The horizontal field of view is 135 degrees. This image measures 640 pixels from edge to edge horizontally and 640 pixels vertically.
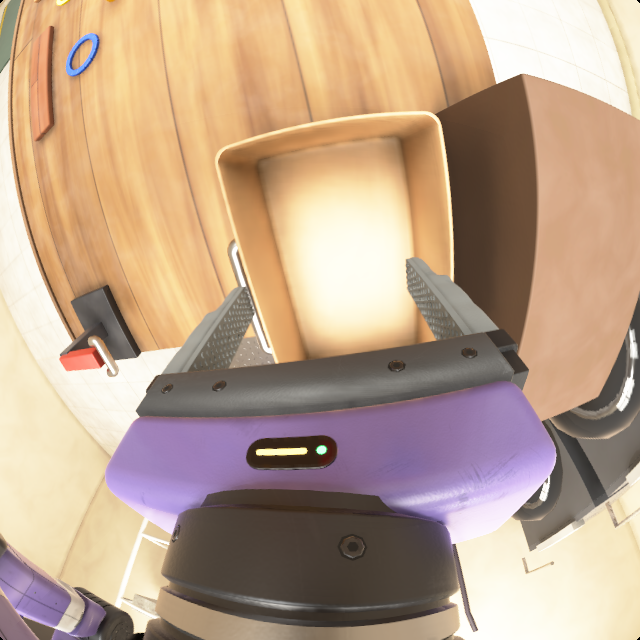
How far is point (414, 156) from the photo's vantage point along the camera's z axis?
7.08 inches

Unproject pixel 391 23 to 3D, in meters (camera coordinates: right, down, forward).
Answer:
(0.072, -0.297, 0.147)

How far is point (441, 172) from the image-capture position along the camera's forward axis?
0.460ft

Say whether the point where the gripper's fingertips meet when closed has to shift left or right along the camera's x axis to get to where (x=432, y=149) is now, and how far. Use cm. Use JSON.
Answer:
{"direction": "right", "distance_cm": 6.9}

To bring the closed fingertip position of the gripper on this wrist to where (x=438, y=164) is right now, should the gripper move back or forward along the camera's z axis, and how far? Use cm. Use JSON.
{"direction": "back", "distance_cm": 4.4}

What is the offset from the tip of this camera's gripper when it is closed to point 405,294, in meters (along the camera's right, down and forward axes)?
(0.087, -0.005, 0.097)

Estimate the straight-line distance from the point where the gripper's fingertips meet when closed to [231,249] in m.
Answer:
0.080

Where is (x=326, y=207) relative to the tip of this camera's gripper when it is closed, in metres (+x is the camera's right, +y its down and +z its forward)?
(0.002, -0.083, 0.056)

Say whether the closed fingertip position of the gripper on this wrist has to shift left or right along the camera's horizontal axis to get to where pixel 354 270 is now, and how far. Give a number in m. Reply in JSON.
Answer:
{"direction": "right", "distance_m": 0.031}

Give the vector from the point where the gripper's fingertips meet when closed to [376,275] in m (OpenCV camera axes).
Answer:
(0.054, -0.023, 0.088)

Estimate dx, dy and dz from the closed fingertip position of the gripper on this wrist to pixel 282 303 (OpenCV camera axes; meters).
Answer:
(-0.039, 0.007, 0.066)

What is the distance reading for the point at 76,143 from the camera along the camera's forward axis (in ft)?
0.656

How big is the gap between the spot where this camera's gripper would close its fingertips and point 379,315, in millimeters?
128

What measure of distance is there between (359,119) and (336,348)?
244mm

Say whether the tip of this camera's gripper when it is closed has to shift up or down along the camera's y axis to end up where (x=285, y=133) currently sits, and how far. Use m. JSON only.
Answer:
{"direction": "up", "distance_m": 0.086}

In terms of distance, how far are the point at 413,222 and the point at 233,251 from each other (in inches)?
6.45

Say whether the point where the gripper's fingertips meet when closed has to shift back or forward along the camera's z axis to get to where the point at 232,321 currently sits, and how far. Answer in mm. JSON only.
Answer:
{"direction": "back", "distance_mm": 27}

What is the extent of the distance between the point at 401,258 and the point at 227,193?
7.08 inches

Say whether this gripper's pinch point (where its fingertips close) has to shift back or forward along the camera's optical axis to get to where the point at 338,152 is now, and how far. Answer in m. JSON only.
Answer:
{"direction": "forward", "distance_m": 0.029}

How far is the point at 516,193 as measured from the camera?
0.122 m
